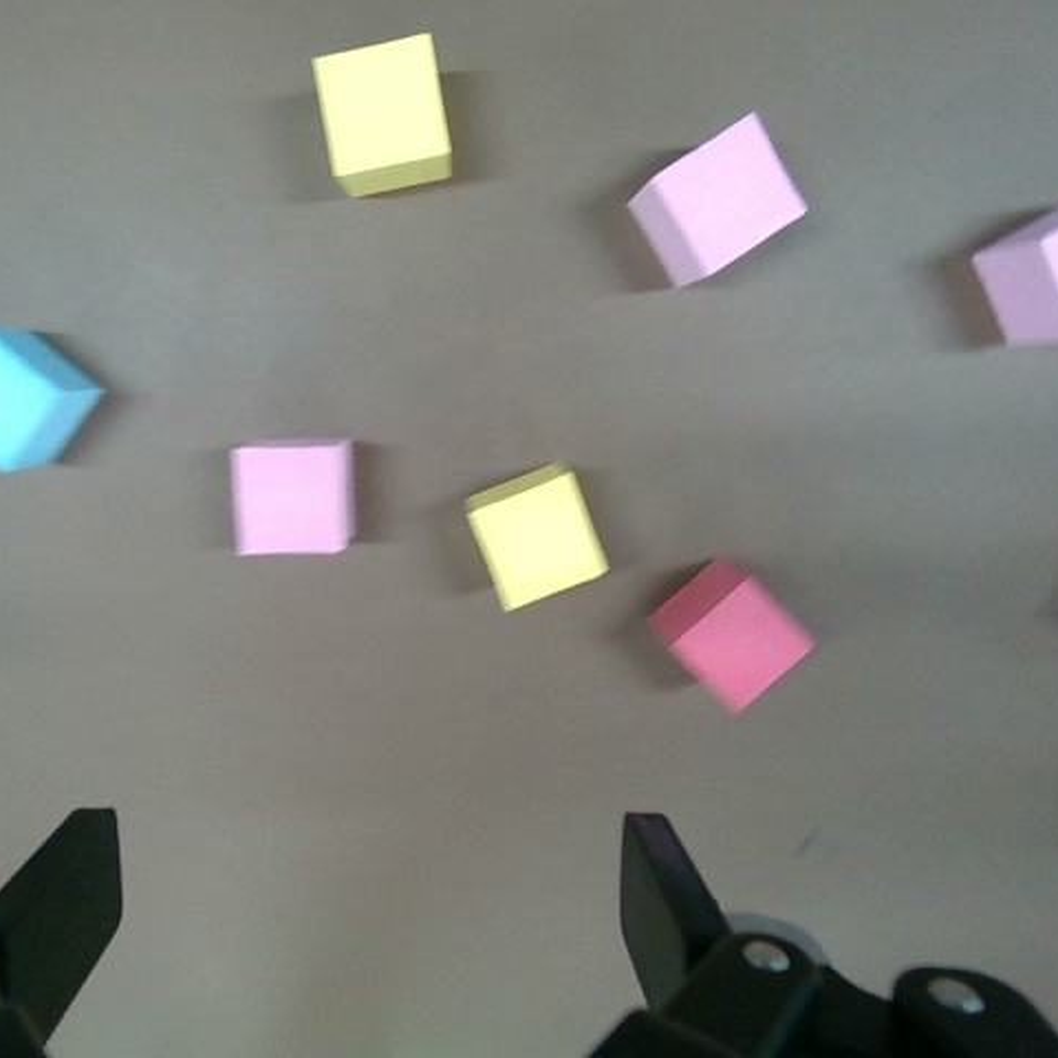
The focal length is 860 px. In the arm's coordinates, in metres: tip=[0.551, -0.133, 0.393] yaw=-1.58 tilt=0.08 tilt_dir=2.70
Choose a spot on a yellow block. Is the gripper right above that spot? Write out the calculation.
Yellow block: pixel (380, 93)
Going straight down, the gripper lands at: (428, 535)
Error right in the picture ≈ -0.019 m
Error up in the picture ≈ 0.247 m
Picture right, in the arm's axes = (cos(yaw), sin(yaw)) = (cos(-1.58), sin(-1.58)) = (-0.009, -1.000)
Picture up, in the arm's axes = (-sin(yaw), cos(yaw)) = (1.000, -0.009)
Move = error right * picture right + error up * picture up = -0.019 * (-0.009, -1.000) + 0.247 * (1.000, -0.009) = (0.247, 0.017) m
New position = tip + move = (0.551, -0.133) + (0.247, 0.017) = (0.798, -0.116) m
Distance to move = sqrt(0.247^2 + 0.017^2) = 0.248 m
Lined up (within 0.02 m)? 0.248 >= 0.02, so no
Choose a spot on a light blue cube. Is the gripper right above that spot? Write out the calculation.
Light blue cube: pixel (7, 395)
Going straight down, the gripper lands at: (428, 535)
Error right in the picture ≈ -0.237 m
Error up in the picture ≈ 0.094 m
Picture right, in the arm's axes = (cos(yaw), sin(yaw)) = (cos(-1.58), sin(-1.58)) = (-0.009, -1.000)
Picture up, in the arm's axes = (-sin(yaw), cos(yaw)) = (1.000, -0.009)
Move = error right * picture right + error up * picture up = -0.237 * (-0.009, -1.000) + 0.094 * (1.000, -0.009) = (0.096, 0.236) m
New position = tip + move = (0.551, -0.133) + (0.096, 0.236) = (0.647, 0.103) m
Distance to move = sqrt(0.096^2 + 0.236^2) = 0.255 m
Lined up (within 0.02 m)? 0.255 >= 0.02, so no
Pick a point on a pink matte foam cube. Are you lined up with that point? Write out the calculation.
Pink matte foam cube: pixel (721, 197)
Going straight down, the gripper lands at: (428, 535)
Error right in the picture ≈ 0.160 m
Error up in the picture ≈ 0.191 m
Picture right, in the arm's axes = (cos(yaw), sin(yaw)) = (cos(-1.58), sin(-1.58)) = (-0.009, -1.000)
Picture up, in the arm's axes = (-sin(yaw), cos(yaw)) = (1.000, -0.009)
Move = error right * picture right + error up * picture up = 0.160 * (-0.009, -1.000) + 0.191 * (1.000, -0.009) = (0.190, -0.162) m
New position = tip + move = (0.551, -0.133) + (0.190, -0.162) = (0.741, -0.295) m
Distance to move = sqrt(0.190^2 + (-0.162)^2) = 0.250 m
Lined up (within 0.02 m)? 0.250 >= 0.02, so no
